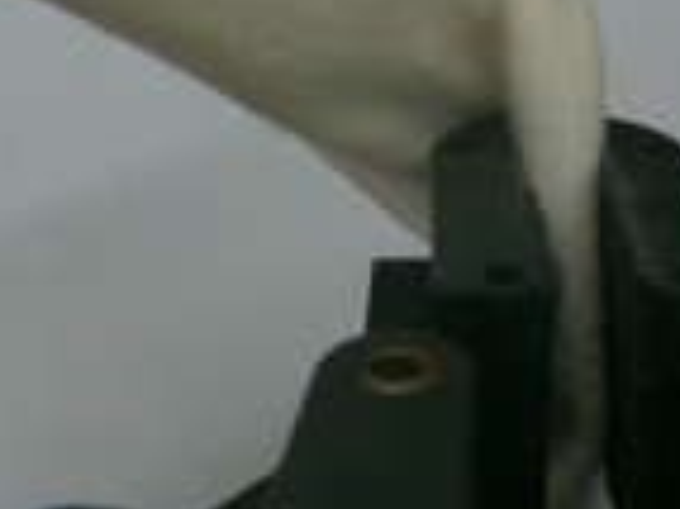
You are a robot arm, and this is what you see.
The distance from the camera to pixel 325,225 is 0.326 meters.
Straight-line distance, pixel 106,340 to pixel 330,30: 0.208 meters.
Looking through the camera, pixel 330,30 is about 0.110 meters away.
